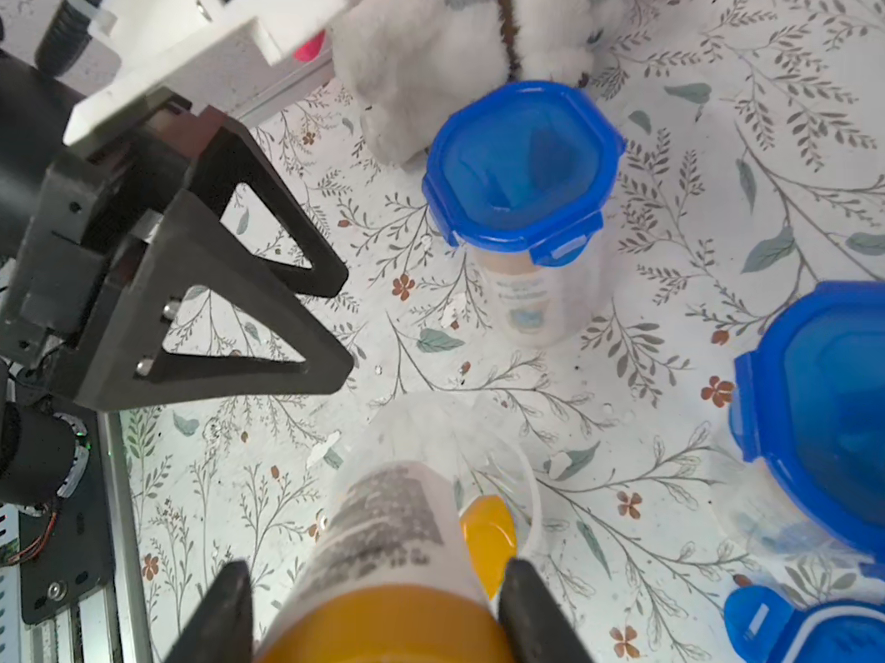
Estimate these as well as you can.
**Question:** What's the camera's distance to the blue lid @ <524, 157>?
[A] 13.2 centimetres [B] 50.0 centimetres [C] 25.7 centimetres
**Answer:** C

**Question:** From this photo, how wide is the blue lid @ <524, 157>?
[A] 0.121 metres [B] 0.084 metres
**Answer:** B

